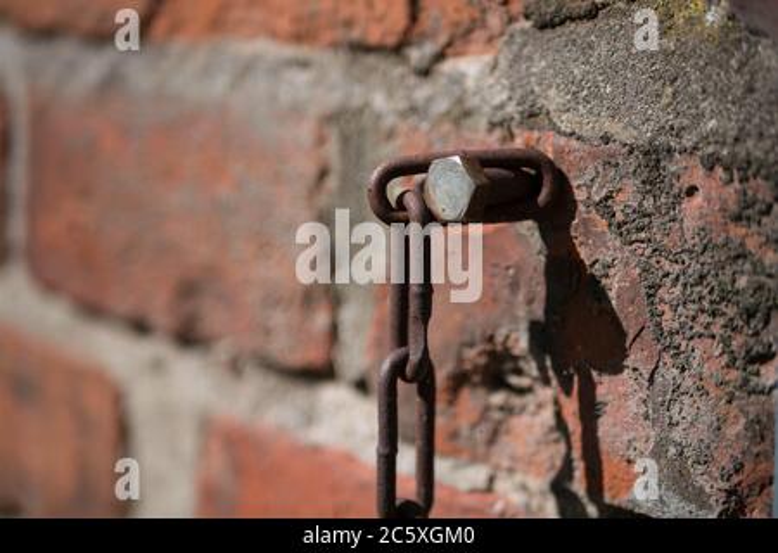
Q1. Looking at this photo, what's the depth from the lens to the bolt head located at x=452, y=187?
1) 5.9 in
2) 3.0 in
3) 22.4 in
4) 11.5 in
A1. 4)

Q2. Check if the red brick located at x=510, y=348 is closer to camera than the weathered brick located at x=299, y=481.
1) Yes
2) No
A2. 1)

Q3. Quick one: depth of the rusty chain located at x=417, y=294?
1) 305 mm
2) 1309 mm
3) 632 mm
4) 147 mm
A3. 1)

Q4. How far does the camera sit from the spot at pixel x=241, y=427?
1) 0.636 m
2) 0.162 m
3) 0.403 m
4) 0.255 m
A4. 3)

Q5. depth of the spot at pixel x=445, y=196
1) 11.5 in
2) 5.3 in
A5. 1)

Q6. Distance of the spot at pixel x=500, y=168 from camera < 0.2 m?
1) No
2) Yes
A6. 1)

